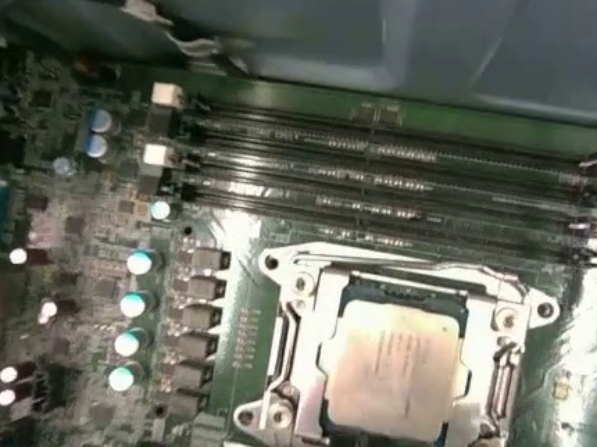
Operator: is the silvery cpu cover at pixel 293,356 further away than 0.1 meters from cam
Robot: yep
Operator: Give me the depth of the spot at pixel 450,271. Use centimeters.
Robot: 18.3 centimeters
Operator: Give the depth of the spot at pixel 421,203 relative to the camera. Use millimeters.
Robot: 185 millimeters
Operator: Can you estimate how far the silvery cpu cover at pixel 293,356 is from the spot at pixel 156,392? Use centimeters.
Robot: 5.3 centimeters
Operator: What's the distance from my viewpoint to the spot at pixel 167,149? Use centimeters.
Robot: 18.1 centimeters
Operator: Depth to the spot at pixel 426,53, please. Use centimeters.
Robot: 15.0 centimeters
